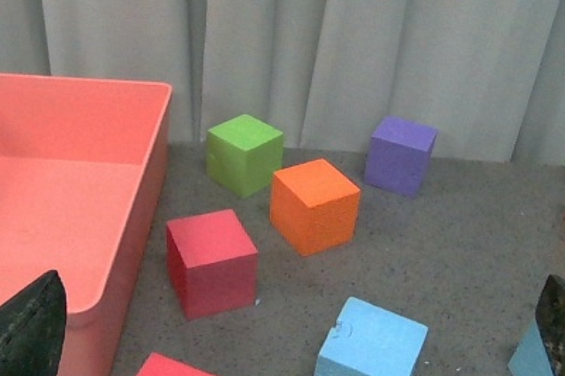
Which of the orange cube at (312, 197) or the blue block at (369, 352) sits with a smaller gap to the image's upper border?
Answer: the orange cube
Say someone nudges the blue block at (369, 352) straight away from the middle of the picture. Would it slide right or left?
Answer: right
